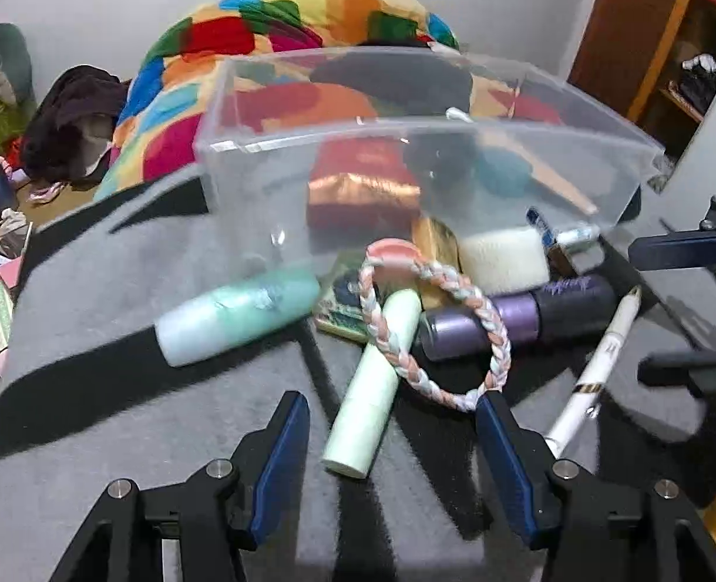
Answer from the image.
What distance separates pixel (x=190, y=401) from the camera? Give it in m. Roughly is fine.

0.12 m

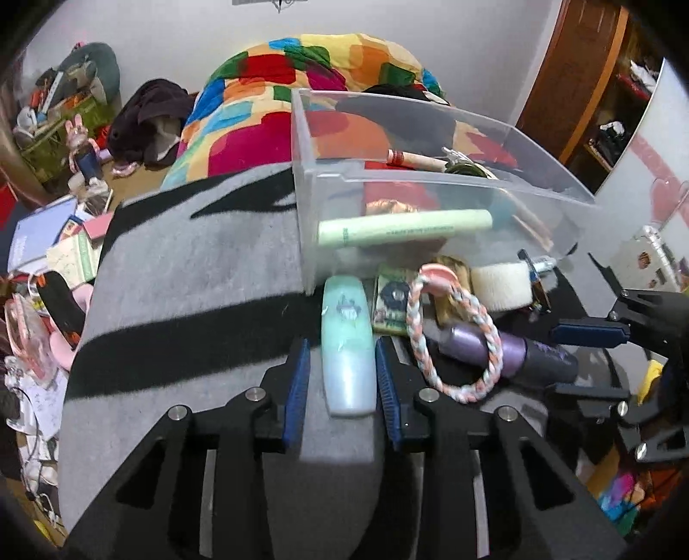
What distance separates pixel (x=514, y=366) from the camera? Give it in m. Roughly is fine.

0.11 m

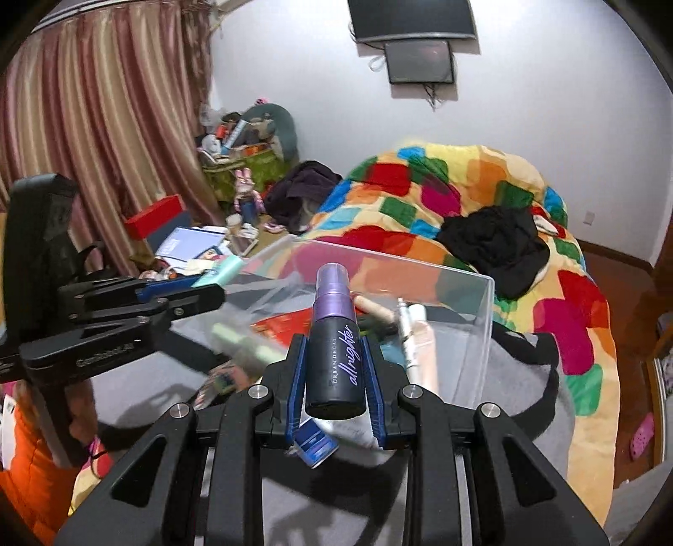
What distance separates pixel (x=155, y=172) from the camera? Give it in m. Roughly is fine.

1.39 m

